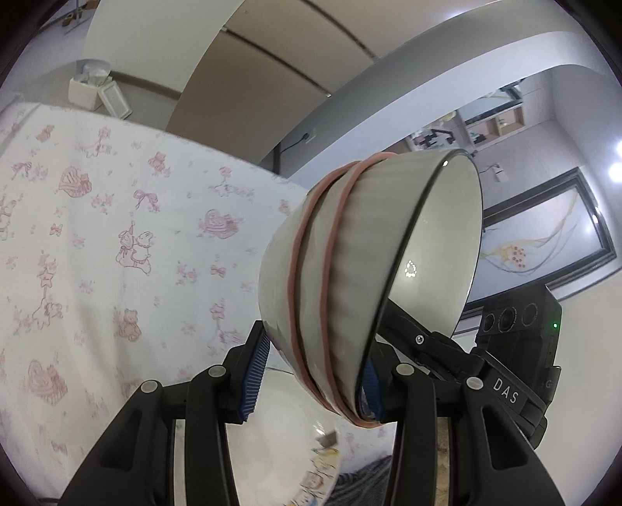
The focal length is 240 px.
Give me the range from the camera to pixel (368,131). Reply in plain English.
Pixel (368,131) sits 41.5 inches from the camera.
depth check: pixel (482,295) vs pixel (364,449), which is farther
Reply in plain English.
Of the pair pixel (482,295) and pixel (364,449), the one farther out is pixel (482,295).
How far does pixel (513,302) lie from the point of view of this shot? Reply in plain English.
In this image, the depth of pixel (513,302) is roughly 5.7 inches.
